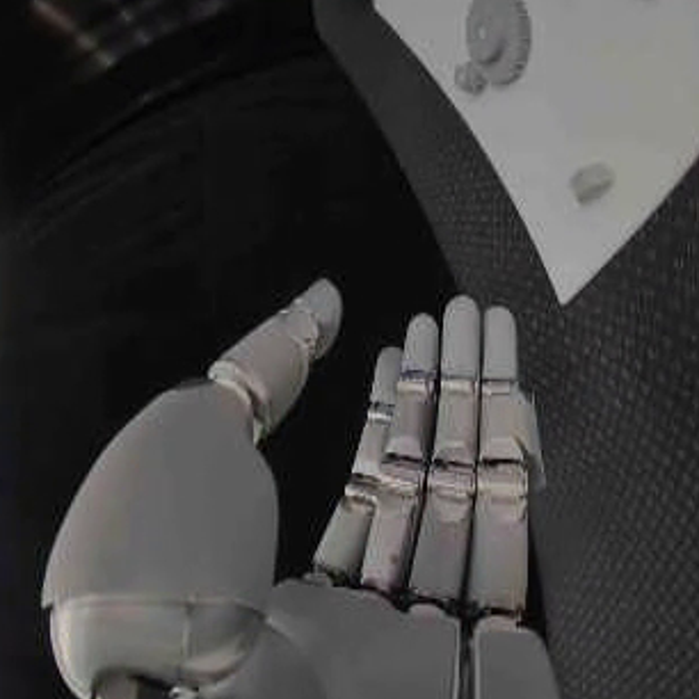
* **Euclidean distance pixel (544,234) to pixel (195,133) (centimetres):** 126.9
* **Euclidean distance pixel (76,256) to pixel (135,330) (centimetres):** 47.9
* **Euclidean distance pixel (177,145) to pixel (74,350) (centimetres):** 74.5
* **pixel (76,256) distance to camera (centimetres):** 82.7
* **pixel (544,234) z-depth (centimetres):** 20.6
* **farther item, pixel (195,133) vs pixel (62,352):** pixel (195,133)
* **estimated depth of pixel (177,145) (centimetres):** 101.9
* **pixel (135,330) range from camera (centimetres):** 70.7
